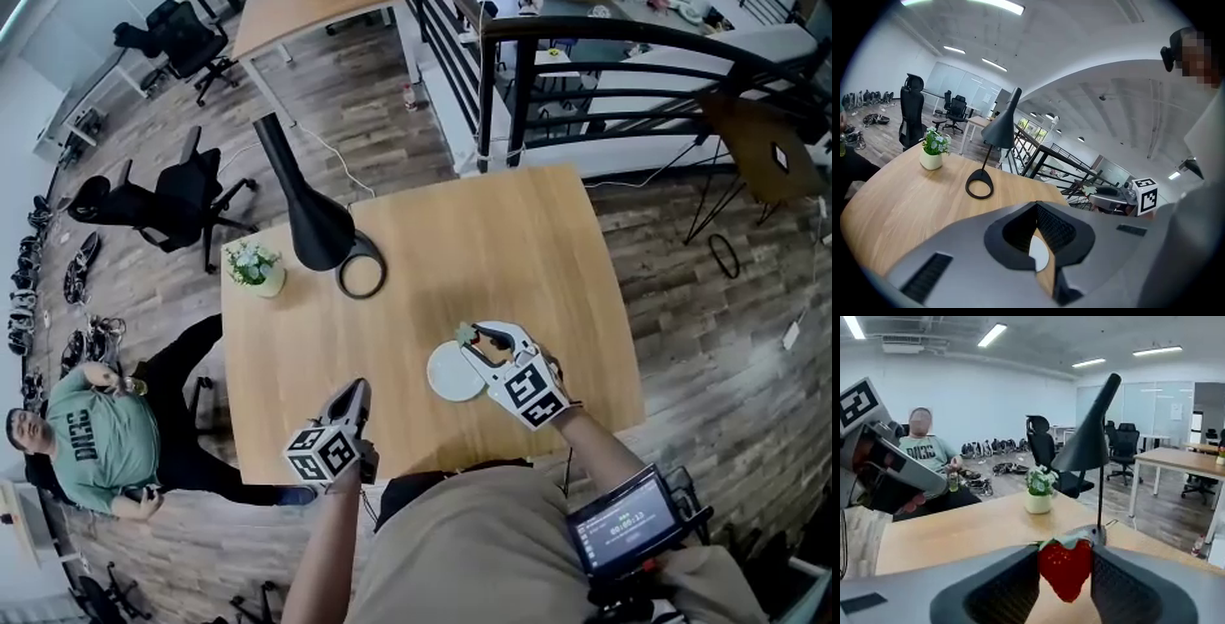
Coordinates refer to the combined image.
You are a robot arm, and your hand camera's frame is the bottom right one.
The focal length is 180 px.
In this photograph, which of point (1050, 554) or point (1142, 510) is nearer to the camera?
point (1050, 554)

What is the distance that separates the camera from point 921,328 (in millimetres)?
3394

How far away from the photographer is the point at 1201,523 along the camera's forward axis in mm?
1529

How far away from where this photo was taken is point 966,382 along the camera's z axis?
15.914 feet

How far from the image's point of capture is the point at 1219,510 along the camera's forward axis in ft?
3.712

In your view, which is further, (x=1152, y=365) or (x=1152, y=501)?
(x=1152, y=365)

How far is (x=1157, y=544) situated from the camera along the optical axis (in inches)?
18.87

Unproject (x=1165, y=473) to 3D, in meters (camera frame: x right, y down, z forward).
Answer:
(2.892, 0.098, 3.311)

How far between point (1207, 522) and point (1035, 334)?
19.110 ft

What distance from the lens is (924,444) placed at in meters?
1.503

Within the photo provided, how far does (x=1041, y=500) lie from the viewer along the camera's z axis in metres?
0.730

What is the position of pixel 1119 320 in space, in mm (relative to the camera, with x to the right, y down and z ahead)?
(1926, -3585, 3171)

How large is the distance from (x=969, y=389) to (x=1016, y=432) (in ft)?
6.277

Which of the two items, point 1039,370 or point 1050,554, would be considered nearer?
point 1050,554

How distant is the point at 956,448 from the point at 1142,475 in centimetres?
480.6

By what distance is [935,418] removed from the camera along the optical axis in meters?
4.647

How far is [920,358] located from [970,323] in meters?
1.606

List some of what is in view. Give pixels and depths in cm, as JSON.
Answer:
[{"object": "strawberry", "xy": [1066, 568], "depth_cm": 9.9}]
